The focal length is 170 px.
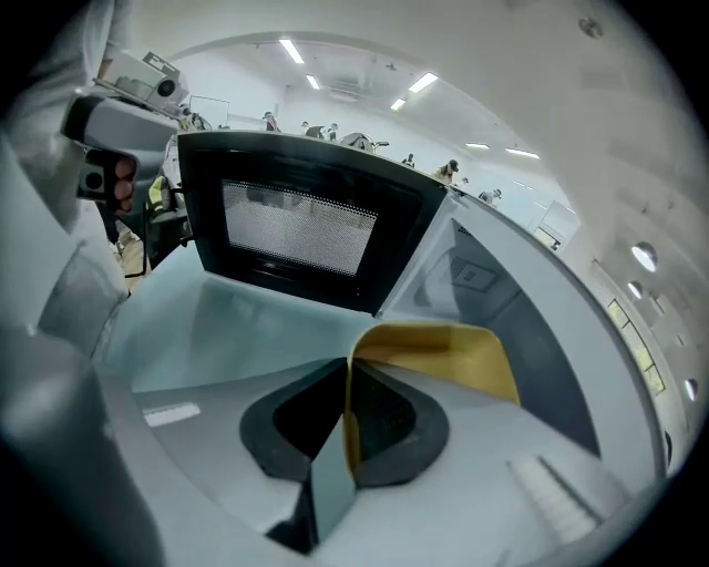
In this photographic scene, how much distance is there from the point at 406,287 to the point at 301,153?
0.23m

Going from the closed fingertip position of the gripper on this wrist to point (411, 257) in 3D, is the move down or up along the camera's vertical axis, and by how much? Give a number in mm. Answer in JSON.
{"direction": "up", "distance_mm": 80}

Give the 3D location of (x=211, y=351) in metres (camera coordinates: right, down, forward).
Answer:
(-0.204, 0.110, 0.192)

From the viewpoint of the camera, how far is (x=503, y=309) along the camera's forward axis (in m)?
0.28

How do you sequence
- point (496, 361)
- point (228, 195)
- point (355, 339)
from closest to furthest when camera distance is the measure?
1. point (496, 361)
2. point (228, 195)
3. point (355, 339)

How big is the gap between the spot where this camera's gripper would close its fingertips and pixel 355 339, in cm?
17.4

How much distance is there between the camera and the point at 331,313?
29.7cm

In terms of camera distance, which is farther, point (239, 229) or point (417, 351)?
point (239, 229)

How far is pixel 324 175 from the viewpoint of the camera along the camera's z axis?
0.17 m

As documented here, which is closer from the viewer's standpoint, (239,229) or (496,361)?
(496,361)

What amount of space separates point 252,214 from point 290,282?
12.6 cm

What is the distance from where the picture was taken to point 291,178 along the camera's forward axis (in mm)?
171

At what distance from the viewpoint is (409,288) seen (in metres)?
0.25

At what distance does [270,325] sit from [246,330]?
0.04m

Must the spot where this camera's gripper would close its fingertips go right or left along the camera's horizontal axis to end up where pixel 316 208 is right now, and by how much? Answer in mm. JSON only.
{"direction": "left", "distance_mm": 36}

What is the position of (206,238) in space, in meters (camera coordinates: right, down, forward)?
(-0.238, -0.063, 0.225)

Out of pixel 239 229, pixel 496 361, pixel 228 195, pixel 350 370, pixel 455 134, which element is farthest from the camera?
pixel 455 134

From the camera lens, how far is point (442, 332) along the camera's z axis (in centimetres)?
13.5

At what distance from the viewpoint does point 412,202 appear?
0.581 ft

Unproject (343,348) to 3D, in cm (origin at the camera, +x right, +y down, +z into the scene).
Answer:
(-1.1, 11.5, 25.7)

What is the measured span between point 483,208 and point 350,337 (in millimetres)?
254

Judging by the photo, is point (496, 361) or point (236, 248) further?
point (236, 248)

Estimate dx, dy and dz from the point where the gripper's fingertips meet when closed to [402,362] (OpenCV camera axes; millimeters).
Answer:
(53, 23, 29)

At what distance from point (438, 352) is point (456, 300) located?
0.635ft

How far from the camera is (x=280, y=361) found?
0.711 ft

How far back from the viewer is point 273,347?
228 mm

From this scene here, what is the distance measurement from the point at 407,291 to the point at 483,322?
0.741 ft
